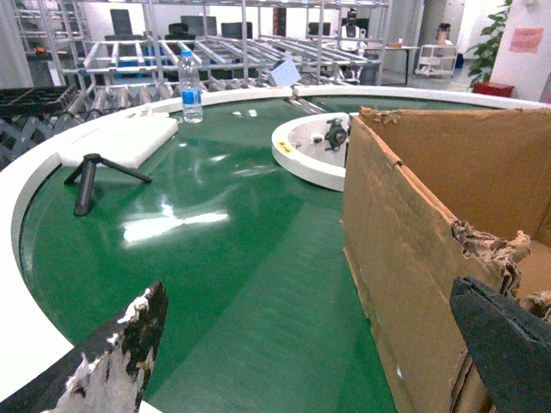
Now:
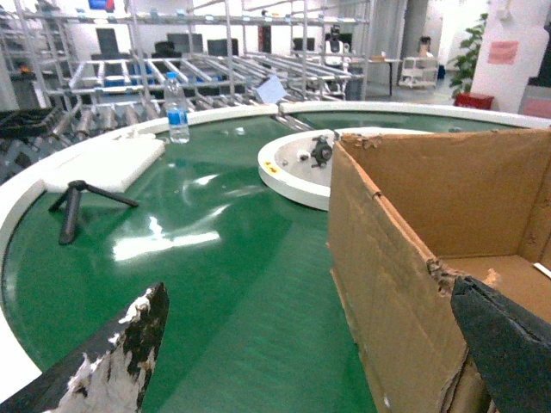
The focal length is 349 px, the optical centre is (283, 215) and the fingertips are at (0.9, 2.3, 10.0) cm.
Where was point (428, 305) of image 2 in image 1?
[450, 268]
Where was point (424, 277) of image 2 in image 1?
[448, 241]
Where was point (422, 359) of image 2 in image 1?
[441, 324]
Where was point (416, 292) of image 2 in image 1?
[437, 257]
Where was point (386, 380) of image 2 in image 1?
[399, 351]
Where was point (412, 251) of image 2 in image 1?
[435, 215]
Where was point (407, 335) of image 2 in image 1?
[425, 303]
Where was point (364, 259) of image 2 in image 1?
[381, 231]
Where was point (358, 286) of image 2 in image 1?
[373, 260]
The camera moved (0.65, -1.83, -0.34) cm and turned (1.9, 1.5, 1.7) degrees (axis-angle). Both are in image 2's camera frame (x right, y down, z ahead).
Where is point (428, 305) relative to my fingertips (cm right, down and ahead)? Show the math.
Same point in image 1: (450, 268)
Lens distortion: small
Corrected for the turn = (450, 268) rotated by (-1.9, -1.5, -1.7) degrees = (441, 274)
Parallax in y = 274 − 305 = -31 px
Pixels from centre = 274 − 215 = 59 px
Depth = (focal length × move down − pixels from centre × move ahead) ÷ parallax = (349 × (-1.83) − 59 × (-0.34)) ÷ (-31) = (-638.67 − (-20.06)) ÷ (-31) = -618.61 ÷ (-31) = 20.0 cm
Right of the camera = (x − centre x) × depth ÷ focal length = (428 − 283) × 20.0 ÷ 349 = 8.3 cm
Down from the camera = (y − centre y) × depth ÷ focal length = (305 − 215) × 20.0 ÷ 349 = 5.2 cm
Offset = (right, down, depth) − fingertips = (8.3, 5.2, 20.0) − (0.9, 2.3, 10.0) = (7.4, 2.9, 10.0) cm
Between the fingers? no
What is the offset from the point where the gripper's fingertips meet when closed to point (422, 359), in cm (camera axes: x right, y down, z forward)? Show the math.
Same point in image 1: (441, 324)
Lens distortion: small
Corrected for the turn = (441, 324) rotated by (-1.9, -1.5, -1.7) degrees = (435, 331)
Parallax in y = 331 − 359 = -28 px
Pixels from centre = 331 − 215 = 116 px
Depth = (focal length × move down − pixels from centre × move ahead) ÷ parallax = (349 × (-1.83) − 116 × (-0.34)) ÷ (-28) = (-638.67 − (-39.44)) ÷ (-28) = -599.23 ÷ (-28) = 21.4 cm
Right of the camera ≈ 8.6 cm
Down from the camera ≈ 9.0 cm
Offset = (right, down, depth) − fingertips = (8.6, 9.0, 21.4) − (0.9, 2.3, 10.0) = (7.7, 6.7, 11.4) cm
Between the fingers? no
